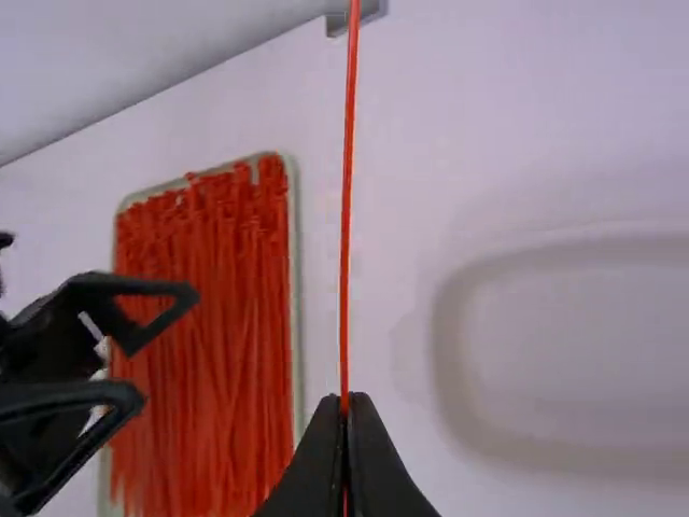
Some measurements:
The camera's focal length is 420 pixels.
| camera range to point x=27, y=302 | 59.3 centimeters. |
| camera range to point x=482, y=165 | 31.8 centimeters. |
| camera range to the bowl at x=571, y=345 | 27.2 centimeters. |
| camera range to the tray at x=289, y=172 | 39.4 centimeters. |
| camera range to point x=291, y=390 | 35.9 centimeters. |
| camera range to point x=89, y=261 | 53.7 centimeters. |
